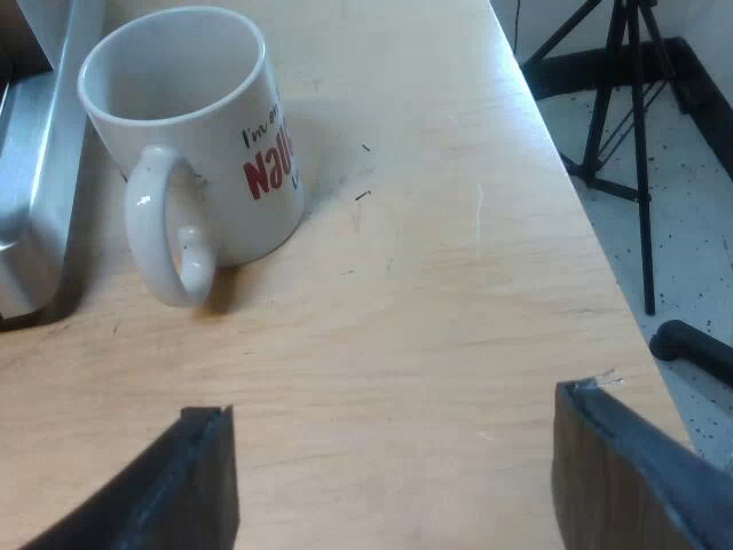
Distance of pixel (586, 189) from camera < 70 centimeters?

No.

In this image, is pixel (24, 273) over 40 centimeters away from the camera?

No.

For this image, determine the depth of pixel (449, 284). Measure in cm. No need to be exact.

34 centimeters.

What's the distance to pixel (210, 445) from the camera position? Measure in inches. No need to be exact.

4 inches.

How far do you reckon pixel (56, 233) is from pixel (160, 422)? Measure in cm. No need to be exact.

11 centimeters.

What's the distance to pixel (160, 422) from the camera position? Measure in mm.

310 millimeters.

